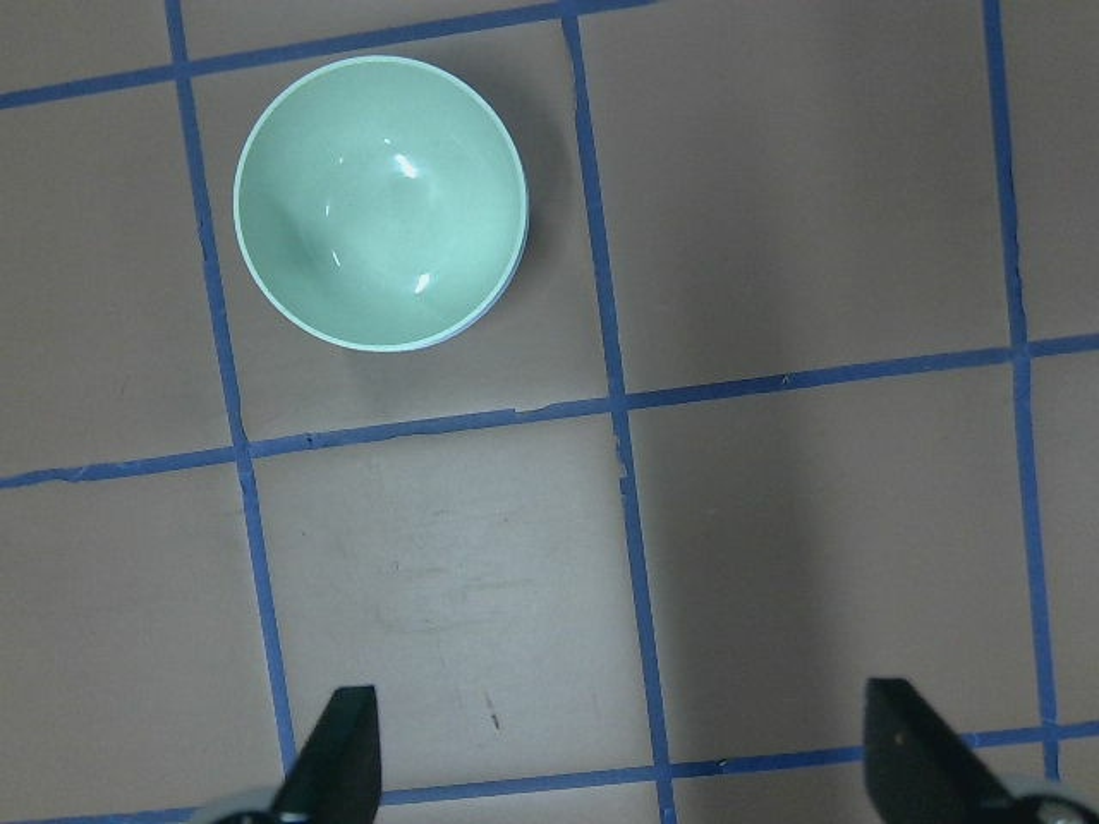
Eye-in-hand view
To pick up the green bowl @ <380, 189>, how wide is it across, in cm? Maybe 15.2 centimetres.
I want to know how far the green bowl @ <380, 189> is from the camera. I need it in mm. The green bowl @ <380, 189> sits about 474 millimetres away.
